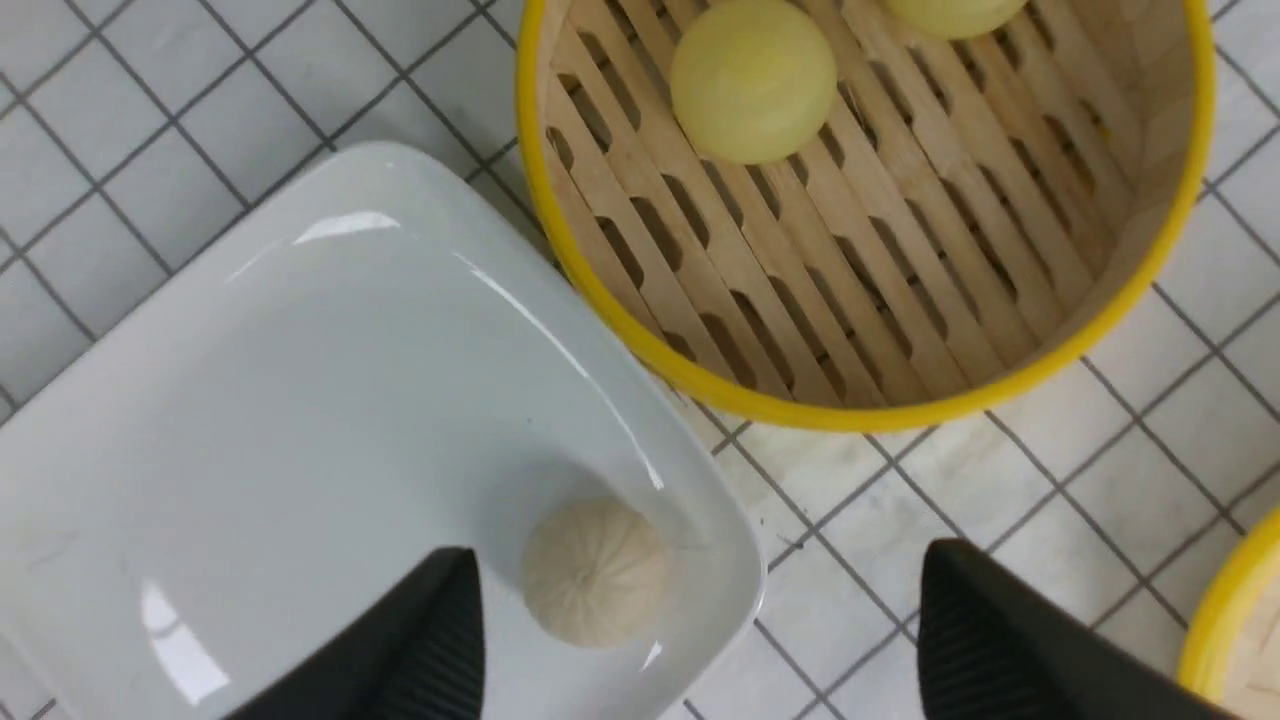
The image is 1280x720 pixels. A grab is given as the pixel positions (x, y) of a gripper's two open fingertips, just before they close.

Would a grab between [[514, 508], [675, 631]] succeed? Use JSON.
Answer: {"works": true}

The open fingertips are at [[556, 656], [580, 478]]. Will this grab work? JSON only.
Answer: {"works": true}

